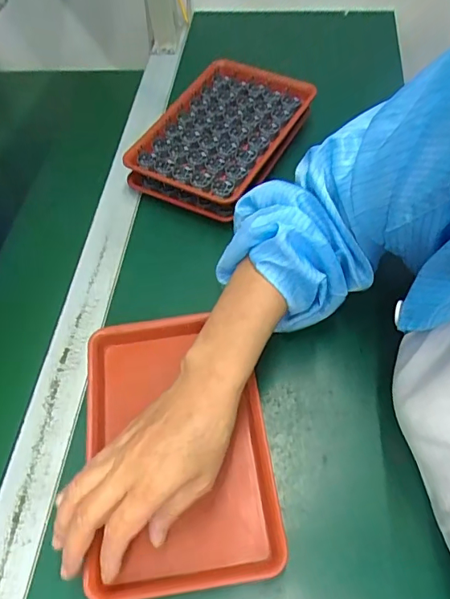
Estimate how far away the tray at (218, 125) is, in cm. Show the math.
Opposite edges: (129, 178), (315, 88)
Physical span ≈ 26.1 cm
Span in the image = √((315 − 129)² + (178 − 88)²) = 207 px
Focal length ≈ 470 px
Depth = focal length × physical span / span in the image = 470 × 26.1 / 207 = 59.3 cm
